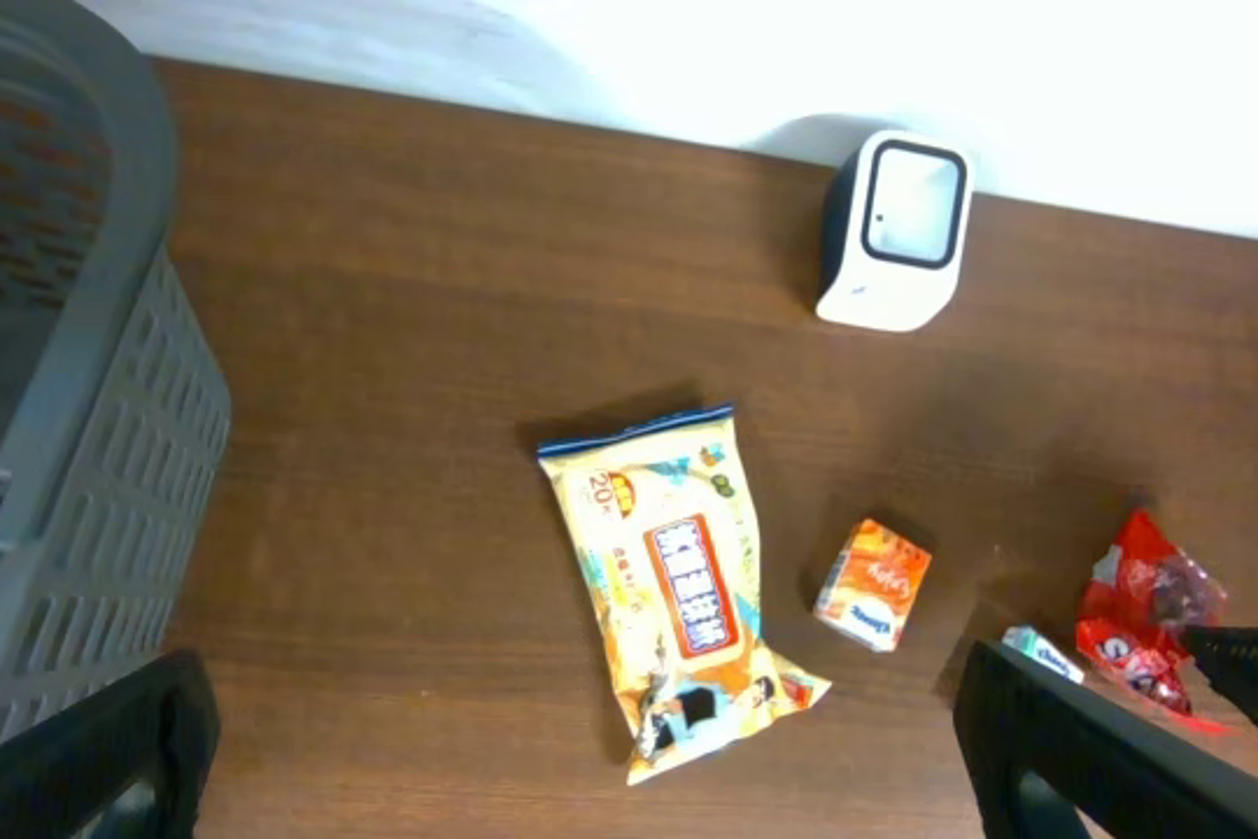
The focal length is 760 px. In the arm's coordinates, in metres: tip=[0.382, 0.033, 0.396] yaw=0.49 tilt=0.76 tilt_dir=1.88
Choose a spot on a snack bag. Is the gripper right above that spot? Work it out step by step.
Snack bag: pixel (648, 481)
Spot straight below the gripper: (480, 653)
Error right in the image ≈ 0.103 m
Error up in the image ≈ 0.110 m
Image right, in the arm's axes = (cos(yaw), sin(yaw)) = (cos(0.49), sin(0.49)) = (0.882, 0.471)
Image up, in the arm's axes = (-sin(yaw), cos(yaw)) = (-0.471, 0.882)
Move = error right × image right + error up × image up = 0.103 × (0.882, 0.471) + 0.110 × (-0.471, 0.882) = (0.039, 0.146) m
New position = tip + move = (0.382, 0.033) + (0.039, 0.146) = (0.421, 0.179) m
Distance to move = √(0.039² + 0.146²) = 0.151 m
Lined up (within 0.02 m)? 0.151 ≥ 0.02, so no
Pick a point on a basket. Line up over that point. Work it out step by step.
Basket: pixel (8, 117)
Spot straight below the gripper: (480, 653)
Error right in the image ≈ -0.203 m
Error up in the image ≈ 0.201 m
Image right, in the arm's axes = (cos(yaw), sin(yaw)) = (cos(0.49), sin(0.49)) = (0.882, 0.471)
Image up, in the arm's axes = (-sin(yaw), cos(yaw)) = (-0.471, 0.882)
Move = error right × image right + error up × image up = -0.203 × (0.882, 0.471) + 0.201 × (-0.471, 0.882) = (-0.274, 0.082) m
New position = tip + move = (0.382, 0.033) + (-0.274, 0.082) = (0.108, 0.115) m
Distance to move = √((-0.274)² + 0.082²) = 0.286 m
Lined up before moving (within 0.02 m)? 0.286 ≥ 0.02, so no
